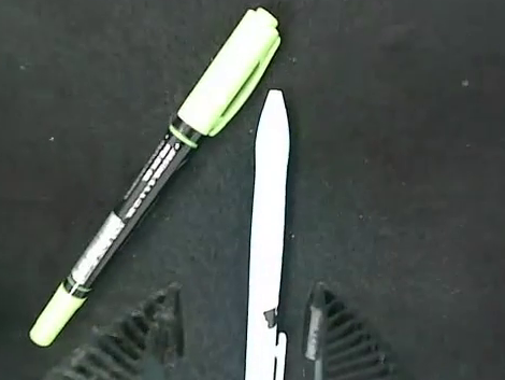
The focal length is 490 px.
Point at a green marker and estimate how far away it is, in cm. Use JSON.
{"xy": [236, 69], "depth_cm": 15.0}
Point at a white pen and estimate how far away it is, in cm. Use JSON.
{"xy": [264, 360], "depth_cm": 18.7}
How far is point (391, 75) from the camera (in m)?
0.157
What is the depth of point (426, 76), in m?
0.157
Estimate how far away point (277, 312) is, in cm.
18.4
